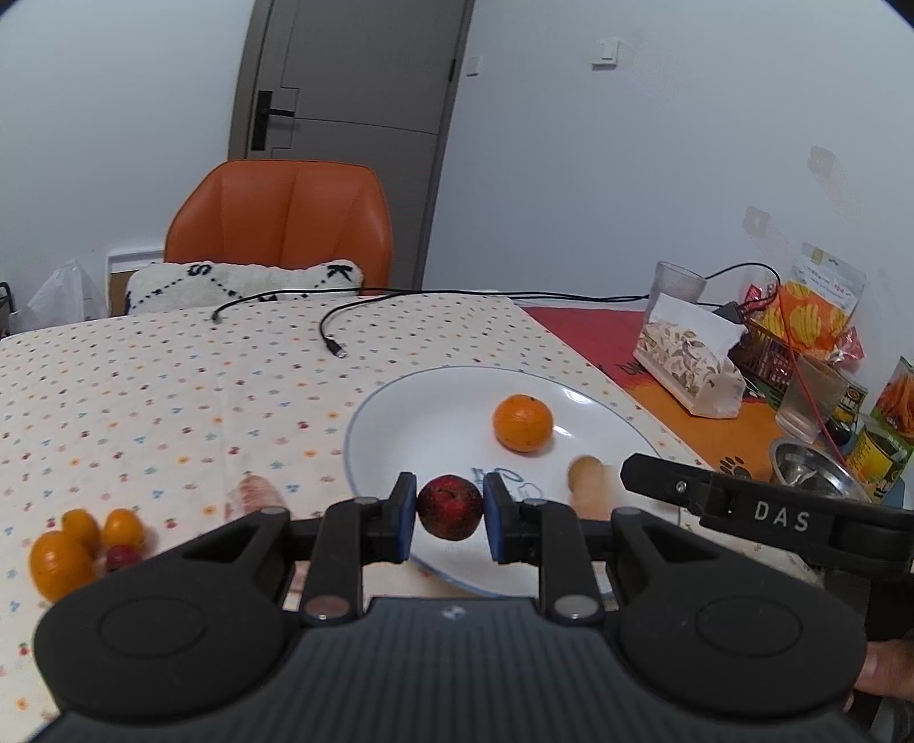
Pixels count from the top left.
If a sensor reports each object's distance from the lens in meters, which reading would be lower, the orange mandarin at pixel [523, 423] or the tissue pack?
the orange mandarin
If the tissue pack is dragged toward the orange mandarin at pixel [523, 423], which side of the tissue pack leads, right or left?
left
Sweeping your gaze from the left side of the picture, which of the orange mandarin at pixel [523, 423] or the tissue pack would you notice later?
the tissue pack
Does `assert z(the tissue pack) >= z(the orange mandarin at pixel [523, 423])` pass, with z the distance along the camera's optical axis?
yes
